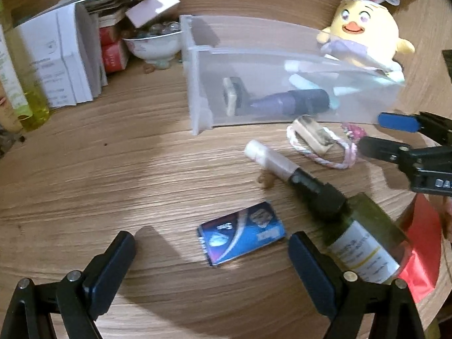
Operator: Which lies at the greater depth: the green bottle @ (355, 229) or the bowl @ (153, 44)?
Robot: The bowl is further away.
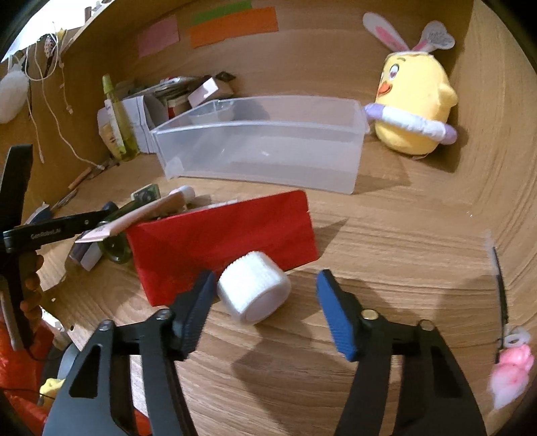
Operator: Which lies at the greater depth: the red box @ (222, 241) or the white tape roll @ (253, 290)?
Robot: The red box is further away.
